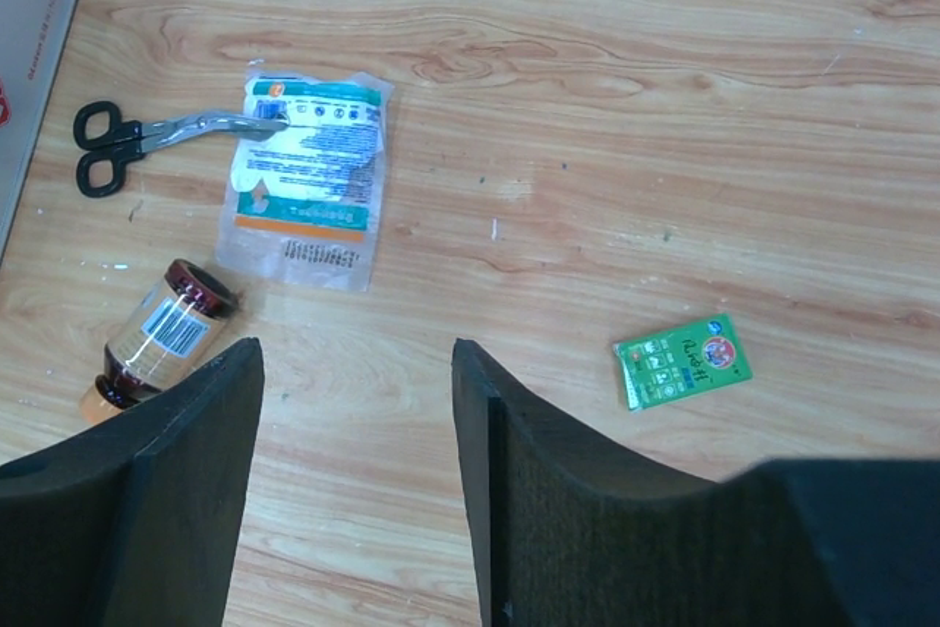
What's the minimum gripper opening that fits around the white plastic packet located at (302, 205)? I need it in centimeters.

About 9cm across.

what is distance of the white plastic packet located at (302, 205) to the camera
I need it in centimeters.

37cm from the camera.

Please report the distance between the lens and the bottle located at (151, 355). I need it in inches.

Roughly 13in from the viewpoint.

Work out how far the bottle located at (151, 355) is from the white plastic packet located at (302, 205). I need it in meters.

Somewhere around 0.12m.

